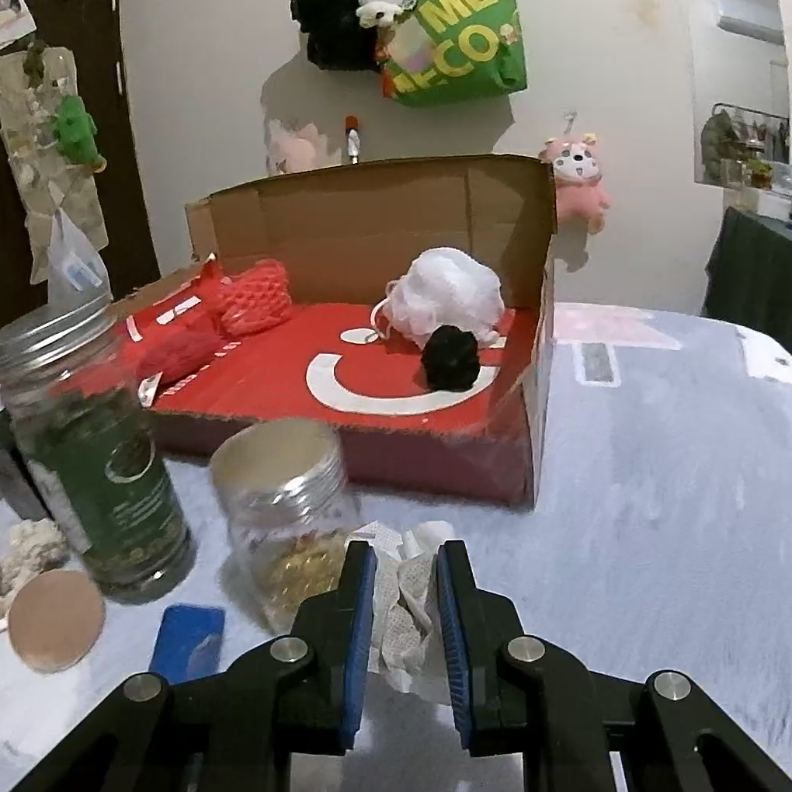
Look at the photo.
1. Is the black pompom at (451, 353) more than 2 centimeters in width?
yes
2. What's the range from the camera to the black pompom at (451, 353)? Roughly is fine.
29 centimeters from the camera.
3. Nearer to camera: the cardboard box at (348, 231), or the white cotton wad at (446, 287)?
The white cotton wad is in front.
